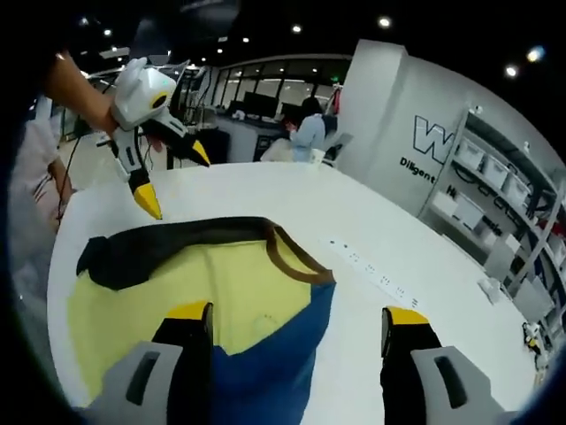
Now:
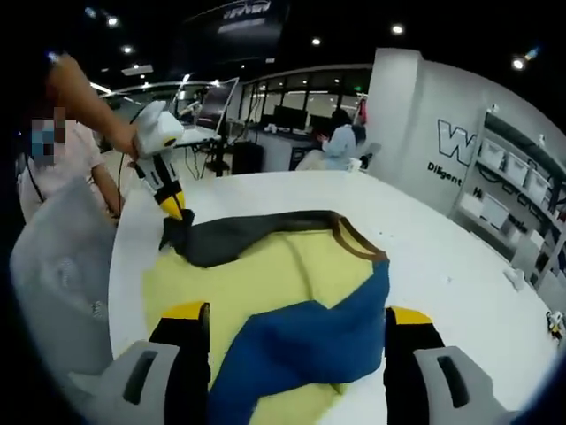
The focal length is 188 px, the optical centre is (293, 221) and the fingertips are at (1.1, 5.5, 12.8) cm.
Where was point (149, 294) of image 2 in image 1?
[70, 322]
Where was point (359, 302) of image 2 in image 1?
[284, 343]
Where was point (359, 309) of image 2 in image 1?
[282, 354]
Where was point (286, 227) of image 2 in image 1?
[207, 238]
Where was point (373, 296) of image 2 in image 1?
[305, 334]
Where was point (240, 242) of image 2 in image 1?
[154, 257]
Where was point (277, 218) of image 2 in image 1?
[199, 226]
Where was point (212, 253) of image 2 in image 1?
[123, 272]
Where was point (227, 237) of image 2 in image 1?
[141, 252]
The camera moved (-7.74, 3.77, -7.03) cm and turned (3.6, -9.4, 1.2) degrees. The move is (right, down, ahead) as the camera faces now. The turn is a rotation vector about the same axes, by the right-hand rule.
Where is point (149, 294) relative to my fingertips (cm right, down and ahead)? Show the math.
Match in image 1: (70, 322)
Lens distortion: too large to triangulate
Estimated depth ≈ 19.0 cm
Right of the camera ≈ -20.3 cm
Down from the camera ≈ 10.3 cm
Offset = (right, down, depth) − fingertips = (-20.3, 10.3, 19.0) − (1.1, 5.5, 12.8) = (-21.4, 4.8, 6.2) cm
Would the fingertips close on that exact spot? no
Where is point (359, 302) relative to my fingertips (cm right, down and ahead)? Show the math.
Match in image 1: (284, 343)
Lens distortion: too large to triangulate
Estimated depth ≈ 23.7 cm
Right of the camera ≈ 9.4 cm
Down from the camera ≈ 11.5 cm
Offset = (right, down, depth) − fingertips = (9.4, 11.5, 23.7) − (1.1, 5.5, 12.8) = (8.3, 6.0, 10.9) cm
Would the fingertips close on that exact spot? no
